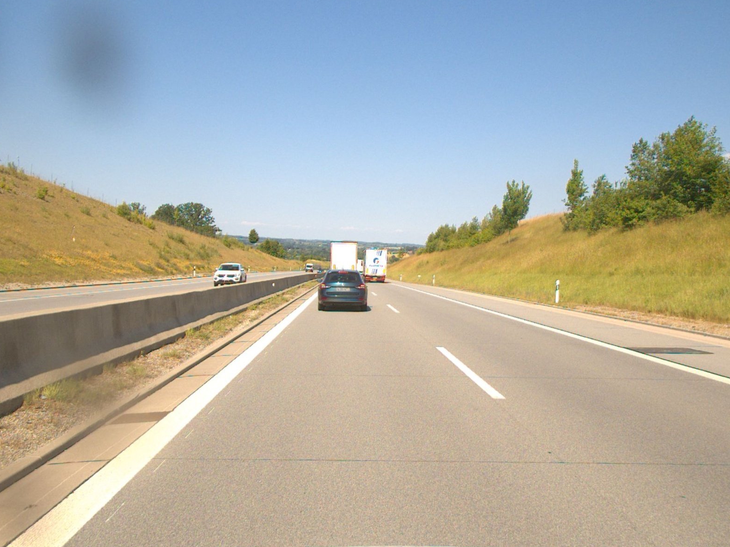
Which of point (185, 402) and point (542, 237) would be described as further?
point (542, 237)

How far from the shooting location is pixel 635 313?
27142 millimetres

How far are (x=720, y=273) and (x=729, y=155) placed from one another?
15.6 m

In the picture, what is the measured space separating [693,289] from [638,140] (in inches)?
1214

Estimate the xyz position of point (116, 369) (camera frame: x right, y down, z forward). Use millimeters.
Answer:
(-3401, 1255, 10271)

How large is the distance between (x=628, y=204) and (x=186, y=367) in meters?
44.2

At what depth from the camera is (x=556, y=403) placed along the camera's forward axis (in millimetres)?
8787

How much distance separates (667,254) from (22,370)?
3034 centimetres

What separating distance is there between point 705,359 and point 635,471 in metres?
8.66

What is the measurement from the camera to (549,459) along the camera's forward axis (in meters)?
6.16

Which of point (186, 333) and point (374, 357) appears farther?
point (186, 333)

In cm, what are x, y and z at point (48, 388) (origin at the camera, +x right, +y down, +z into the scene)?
(-338, 117, 802)

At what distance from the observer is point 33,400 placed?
25.2 feet

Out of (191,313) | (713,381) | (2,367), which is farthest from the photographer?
(191,313)

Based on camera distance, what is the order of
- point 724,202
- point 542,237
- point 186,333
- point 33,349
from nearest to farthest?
point 33,349 → point 186,333 → point 724,202 → point 542,237

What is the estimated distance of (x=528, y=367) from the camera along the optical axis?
1203cm

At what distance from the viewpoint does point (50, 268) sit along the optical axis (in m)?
49.5

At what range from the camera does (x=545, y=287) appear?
143 feet

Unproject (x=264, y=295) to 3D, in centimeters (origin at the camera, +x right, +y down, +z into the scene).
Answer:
(-419, 87, 3123)

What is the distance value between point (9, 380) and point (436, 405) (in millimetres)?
4482

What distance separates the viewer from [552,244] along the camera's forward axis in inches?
2492

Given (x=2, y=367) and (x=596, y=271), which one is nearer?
(x=2, y=367)

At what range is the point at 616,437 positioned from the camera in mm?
7038
